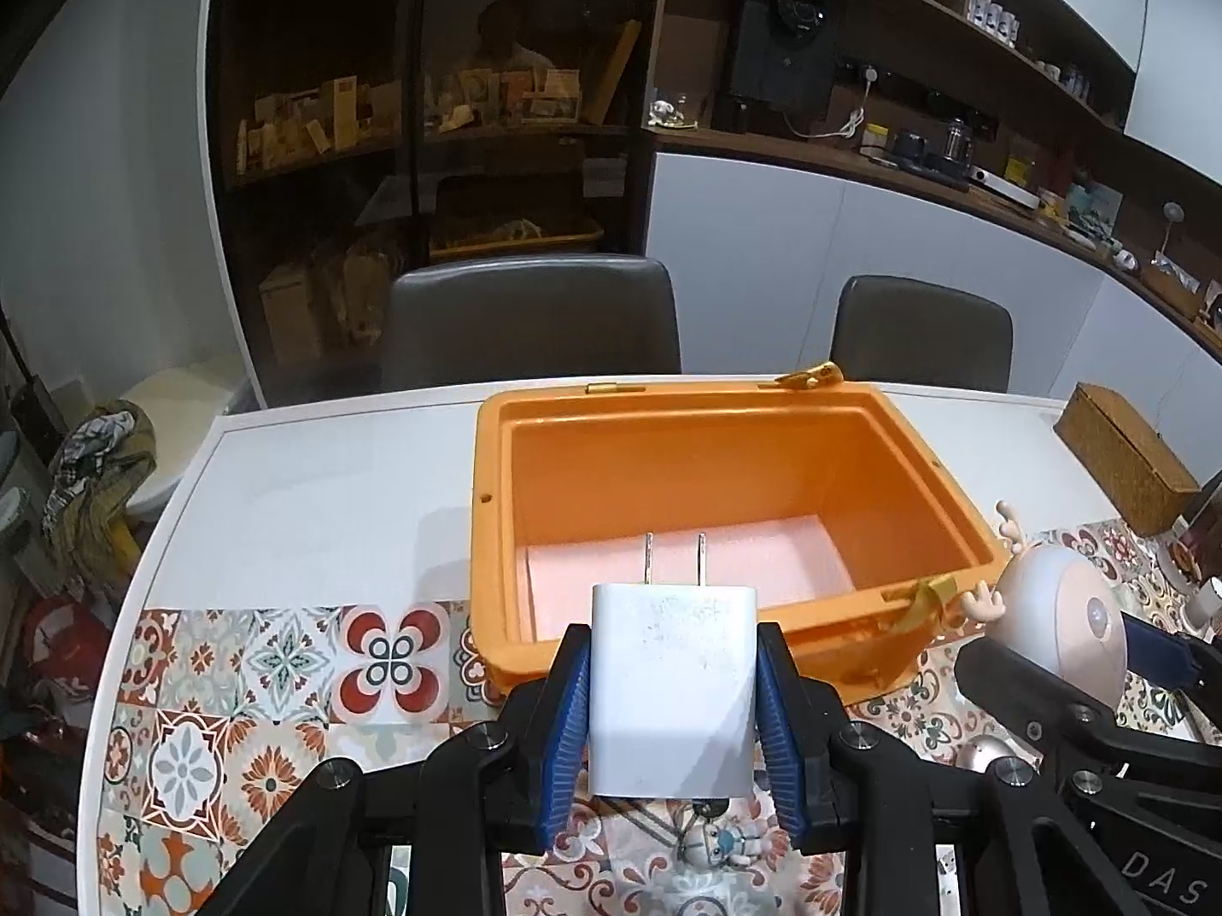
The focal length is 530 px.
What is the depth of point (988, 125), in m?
1.15
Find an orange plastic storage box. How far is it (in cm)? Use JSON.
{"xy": [817, 498], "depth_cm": 44.9}
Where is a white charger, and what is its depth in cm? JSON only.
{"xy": [670, 679], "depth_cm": 10.3}
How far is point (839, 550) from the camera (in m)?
0.44
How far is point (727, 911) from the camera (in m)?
0.24
